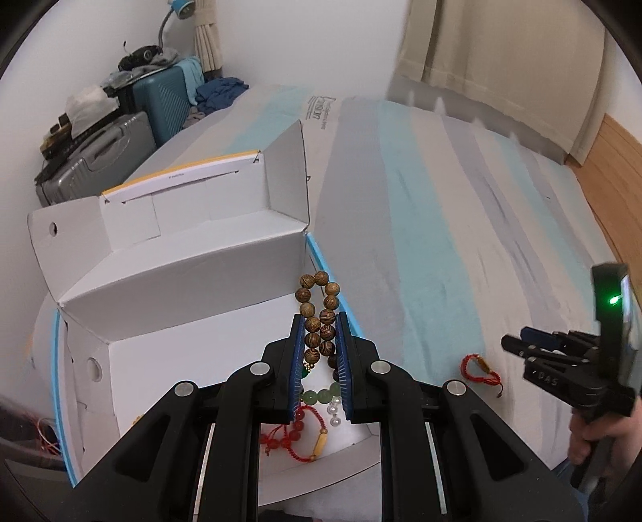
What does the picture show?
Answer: A black gripper reaches over an open white box holding beaded bracelets on a striped bed, with suitcases behind and a hand holding another gripper device at the right.
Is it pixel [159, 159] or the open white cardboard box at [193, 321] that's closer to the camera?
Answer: the open white cardboard box at [193, 321]
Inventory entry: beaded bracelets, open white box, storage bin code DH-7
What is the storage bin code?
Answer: The storage bin code is DH-7.
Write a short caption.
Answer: A gripper lowers beads into view over an open white box on a striped bed.
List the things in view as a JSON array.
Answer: ["open white cardboard box", "beaded bracelets", "red cord bracelet", "bed with striped sheet", "suitcases", "curtains", "black gripper jaws", "hand holding a black handheld gripper device", "folded clothes"]
